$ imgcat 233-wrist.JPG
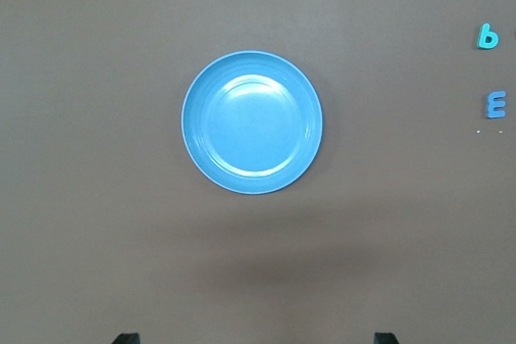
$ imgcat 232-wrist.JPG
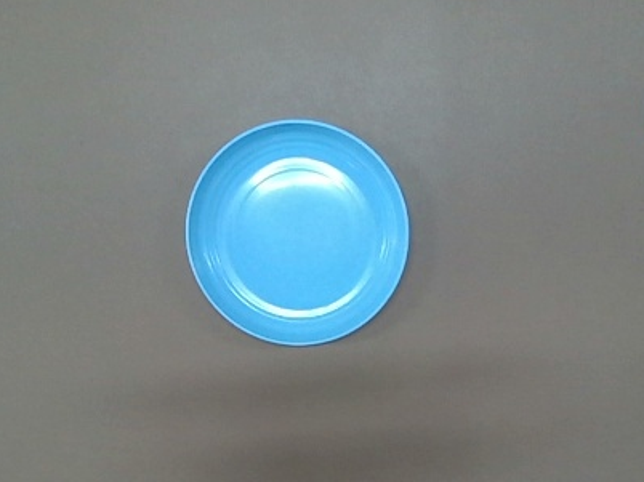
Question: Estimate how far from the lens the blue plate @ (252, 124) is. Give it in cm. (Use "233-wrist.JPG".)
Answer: 56.9 cm

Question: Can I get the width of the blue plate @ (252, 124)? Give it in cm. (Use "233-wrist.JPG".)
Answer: 20.0 cm

